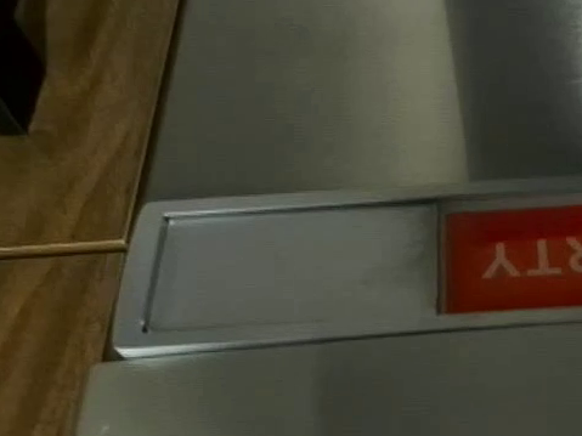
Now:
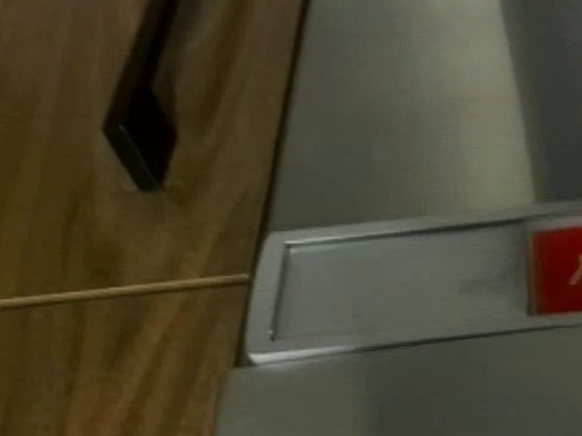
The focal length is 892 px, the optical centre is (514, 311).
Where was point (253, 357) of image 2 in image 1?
[121, 351]
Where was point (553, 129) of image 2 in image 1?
[473, 92]
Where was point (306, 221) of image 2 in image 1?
[189, 190]
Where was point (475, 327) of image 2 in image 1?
[377, 324]
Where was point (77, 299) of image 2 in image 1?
out of view
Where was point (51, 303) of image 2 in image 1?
out of view
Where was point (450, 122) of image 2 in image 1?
[358, 76]
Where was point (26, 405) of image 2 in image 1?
out of view
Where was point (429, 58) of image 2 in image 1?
out of view
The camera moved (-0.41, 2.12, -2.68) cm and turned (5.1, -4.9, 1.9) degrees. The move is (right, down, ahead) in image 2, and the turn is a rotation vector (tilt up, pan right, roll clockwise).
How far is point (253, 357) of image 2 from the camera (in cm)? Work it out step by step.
Match in image 1: (121, 351)
Lens distortion: small
With the camera's turn undone = (121, 351) rotated by (-5.1, 4.9, -1.9) degrees = (209, 440)
Disparity in y = 440 - 357 = 83 px
Pixels from centre = 440 - 311 = 129 px
Depth = (focal length * move down - pixels from centre * move ahead) / disparity = (892 * 2.12 - 129 * (-2.68)) / 83 = (1891.04 - (-345.72)) / 83 = 2236.76 / 83 = 26.9 cm
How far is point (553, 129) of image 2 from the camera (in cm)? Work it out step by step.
Match in image 1: (473, 92)
Lens distortion: small
With the camera's turn undone = (473, 92) rotated by (-5.1, 4.9, -1.9) degrees = (544, 175)
Disparity in y = 175 - 129 = 46 px
Pixels from centre = 175 - 311 = -136 px
Depth = (focal length * move down - pixels from centre * move ahead) / disparity = (892 * 2.12 - (-136) * (-2.68)) / 46 = (1891.04 - 364.48) / 46 = 1526.56 / 46 = 33.2 cm
